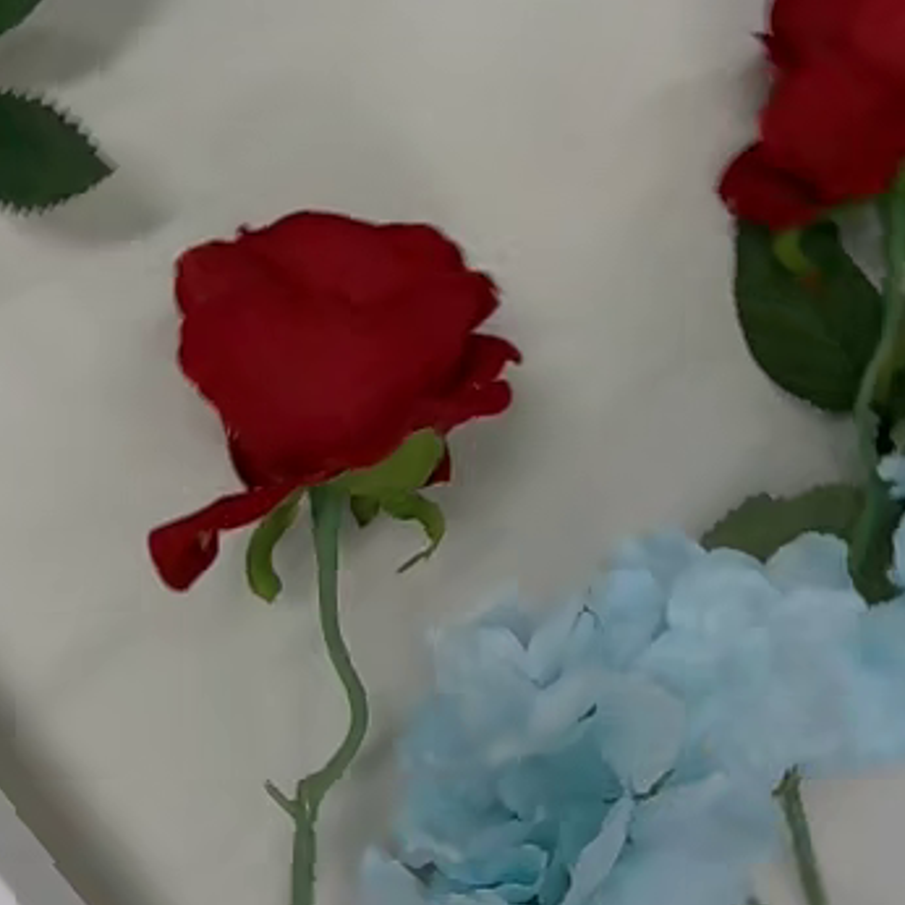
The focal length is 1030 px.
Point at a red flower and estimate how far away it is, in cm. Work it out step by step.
Location: (304, 349)
Edges: (221, 241), (348, 467)
Size in pixels = √((348 − 221)² + (467 − 241)²) = 259 px
Physical size ≈ 5.8 cm
Distance = focal length × physical size / size in pixels = 1030 × 5.8 / 259 = 23.1 cm
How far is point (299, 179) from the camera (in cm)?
28.4
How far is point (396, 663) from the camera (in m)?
0.302
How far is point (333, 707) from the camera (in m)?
0.299
